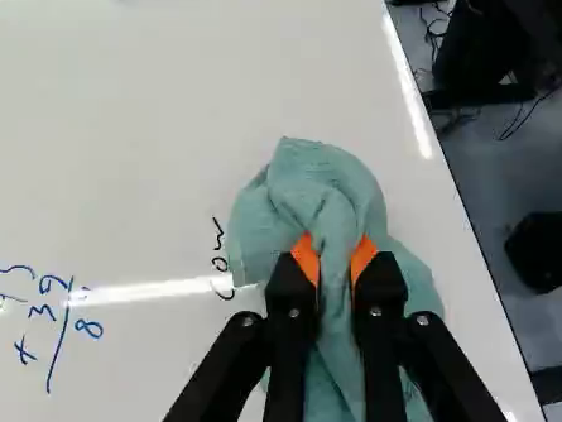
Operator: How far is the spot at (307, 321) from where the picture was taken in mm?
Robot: 130 millimetres
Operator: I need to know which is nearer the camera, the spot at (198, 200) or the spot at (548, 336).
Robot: the spot at (198, 200)
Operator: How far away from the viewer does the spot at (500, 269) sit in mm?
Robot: 966 millimetres
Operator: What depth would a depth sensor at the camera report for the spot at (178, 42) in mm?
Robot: 415 millimetres
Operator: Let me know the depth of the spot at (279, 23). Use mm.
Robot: 413 millimetres
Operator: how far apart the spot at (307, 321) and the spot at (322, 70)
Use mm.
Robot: 333 millimetres
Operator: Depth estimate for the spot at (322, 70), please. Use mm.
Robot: 371 millimetres
